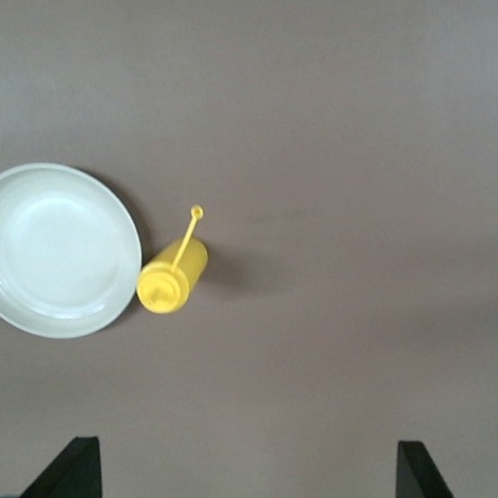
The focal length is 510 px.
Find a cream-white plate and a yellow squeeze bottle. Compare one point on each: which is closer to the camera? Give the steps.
Cream-white plate: at (51, 243), depth ≈ 58.0 cm
Yellow squeeze bottle: at (168, 279), depth ≈ 44.5 cm
Comparison: 44.5 < 58.0
Closer: yellow squeeze bottle
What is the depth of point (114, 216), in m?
0.569
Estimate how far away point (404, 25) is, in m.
0.539
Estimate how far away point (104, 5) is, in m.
0.527
